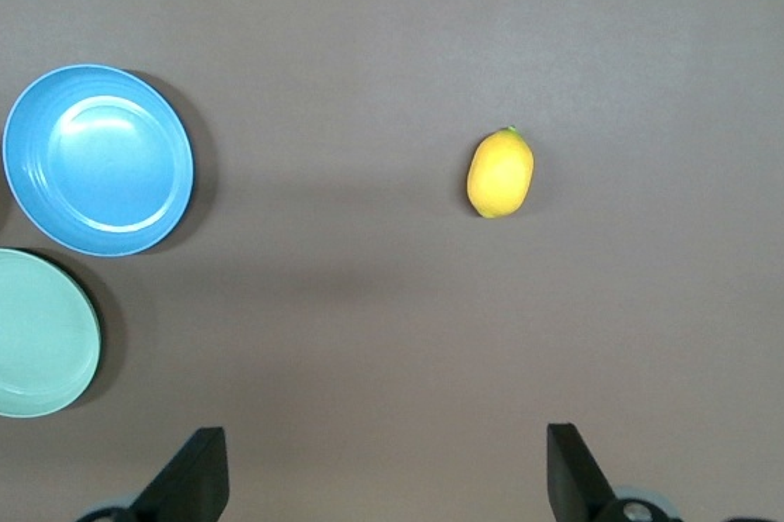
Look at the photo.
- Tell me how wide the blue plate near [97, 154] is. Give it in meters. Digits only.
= 0.193
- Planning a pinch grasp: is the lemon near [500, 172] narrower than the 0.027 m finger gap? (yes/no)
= no
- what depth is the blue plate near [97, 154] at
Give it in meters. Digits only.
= 0.566
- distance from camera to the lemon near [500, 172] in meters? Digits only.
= 0.514
